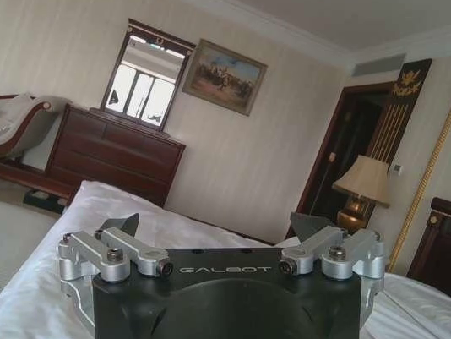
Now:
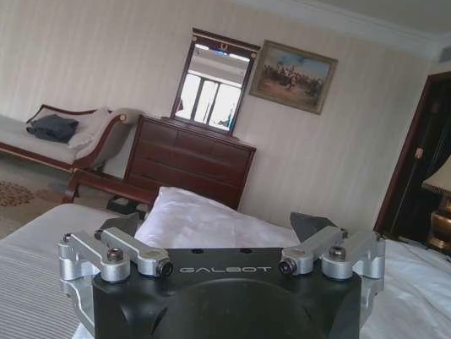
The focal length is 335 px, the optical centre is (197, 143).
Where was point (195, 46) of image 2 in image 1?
[130, 37]
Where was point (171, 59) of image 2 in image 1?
[103, 48]
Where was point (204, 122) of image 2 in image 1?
[137, 116]
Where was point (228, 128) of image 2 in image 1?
[160, 123]
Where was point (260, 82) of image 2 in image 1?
[194, 80]
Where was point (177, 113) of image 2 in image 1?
[108, 105]
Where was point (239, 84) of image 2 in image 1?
[173, 80]
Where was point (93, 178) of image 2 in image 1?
[4, 170]
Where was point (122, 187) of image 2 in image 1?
[39, 180]
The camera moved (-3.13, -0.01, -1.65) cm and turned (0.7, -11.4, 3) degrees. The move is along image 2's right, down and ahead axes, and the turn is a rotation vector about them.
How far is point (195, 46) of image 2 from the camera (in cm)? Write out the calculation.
Same point in image 1: (130, 37)
Lens distortion: small
Corrected for the turn = (130, 37) rotated by (-0.7, 11.4, -3) degrees = (192, 45)
Shift in x = 192 - 195 = -3 px, too small to triangulate
Depth ≈ 352.2 cm
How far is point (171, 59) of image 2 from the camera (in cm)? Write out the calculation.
Same point in image 1: (103, 48)
Lens distortion: small
Corrected for the turn = (103, 48) rotated by (-0.7, 11.4, -3) degrees = (168, 59)
Shift in x = 168 - 171 = -3 px, too small to triangulate
Depth ≈ 359.2 cm
